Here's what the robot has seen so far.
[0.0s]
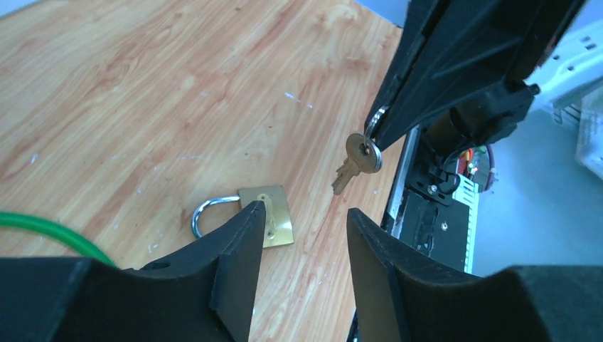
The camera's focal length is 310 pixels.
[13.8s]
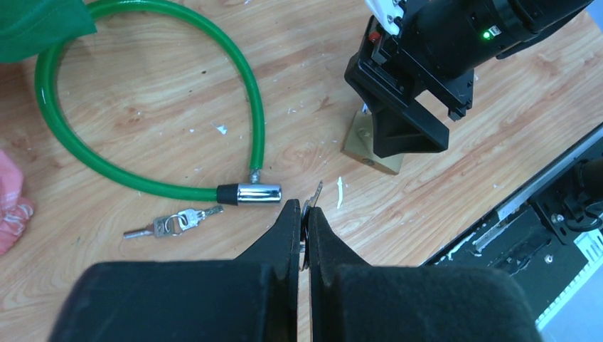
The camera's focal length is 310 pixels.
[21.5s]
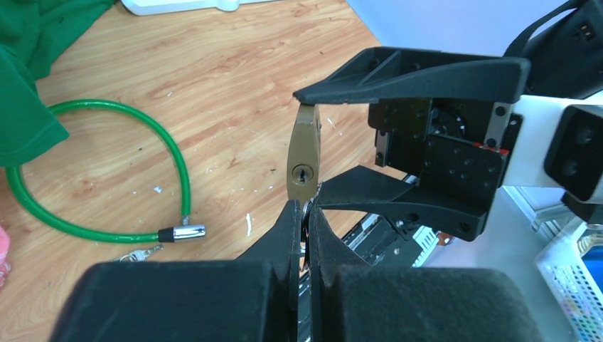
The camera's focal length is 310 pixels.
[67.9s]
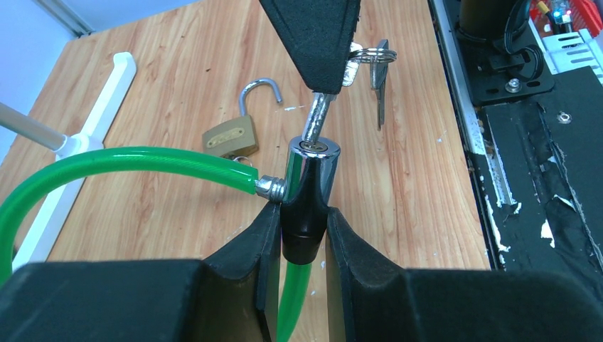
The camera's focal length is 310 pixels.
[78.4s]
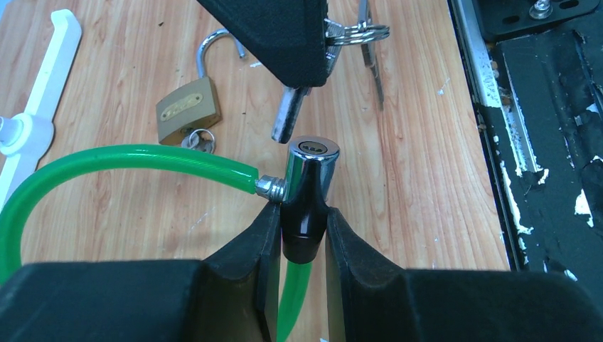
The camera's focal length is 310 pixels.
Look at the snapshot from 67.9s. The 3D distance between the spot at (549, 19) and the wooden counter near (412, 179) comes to 9.4 inches.
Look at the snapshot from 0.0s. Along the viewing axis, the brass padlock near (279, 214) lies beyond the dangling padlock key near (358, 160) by 7.1 inches.
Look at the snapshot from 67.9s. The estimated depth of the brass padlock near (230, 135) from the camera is 14.3 inches.
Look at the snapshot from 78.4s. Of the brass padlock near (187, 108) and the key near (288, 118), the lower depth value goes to the key.
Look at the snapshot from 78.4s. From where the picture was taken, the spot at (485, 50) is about 9.1 inches away.
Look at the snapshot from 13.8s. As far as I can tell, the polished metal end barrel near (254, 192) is 10.9 inches from the camera.
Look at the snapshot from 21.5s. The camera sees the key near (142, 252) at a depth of 15.2 inches.
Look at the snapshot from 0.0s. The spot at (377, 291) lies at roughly 3.2 inches from the camera.
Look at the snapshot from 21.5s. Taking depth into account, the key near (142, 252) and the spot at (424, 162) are 13.9 inches apart.
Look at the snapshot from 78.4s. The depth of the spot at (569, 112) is 7.9 inches.
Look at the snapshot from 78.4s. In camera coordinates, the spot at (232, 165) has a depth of 5.4 inches.
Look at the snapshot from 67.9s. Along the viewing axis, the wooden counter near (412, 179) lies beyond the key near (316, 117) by 6.8 inches.
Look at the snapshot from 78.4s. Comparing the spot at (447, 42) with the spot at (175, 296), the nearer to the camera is the spot at (175, 296).
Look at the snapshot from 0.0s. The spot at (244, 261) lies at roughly 4.0 inches from the camera.
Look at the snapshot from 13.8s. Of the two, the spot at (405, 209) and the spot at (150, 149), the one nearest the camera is the spot at (150, 149).
